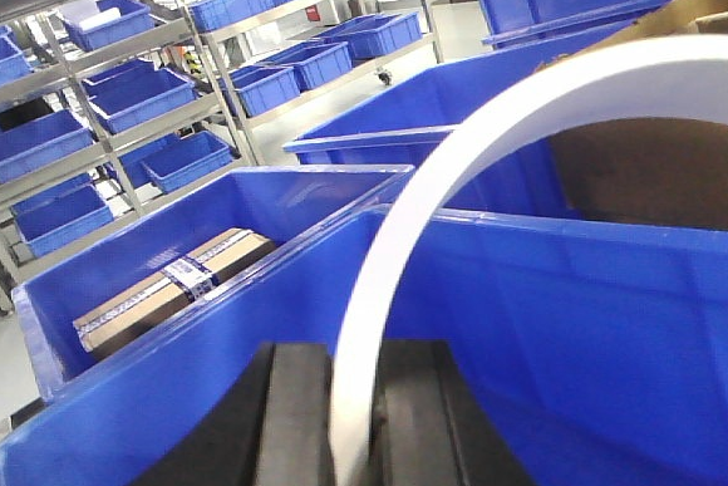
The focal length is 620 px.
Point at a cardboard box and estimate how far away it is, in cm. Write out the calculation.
Position in the image: (147, 303)
Edges: (81, 344), (259, 235)
Size in pixels = sqrt((259 - 81)**2 + (344 - 235)**2) = 209 px
Real size ~ 25.4 cm
Distance from the camera = focal length * real size / size in pixels = 620 * 25.4 / 209 = 75.3 cm
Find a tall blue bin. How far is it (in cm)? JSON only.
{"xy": [601, 339], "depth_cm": 36.1}
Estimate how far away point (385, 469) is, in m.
0.077
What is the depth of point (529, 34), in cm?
112.4
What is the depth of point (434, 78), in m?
1.064
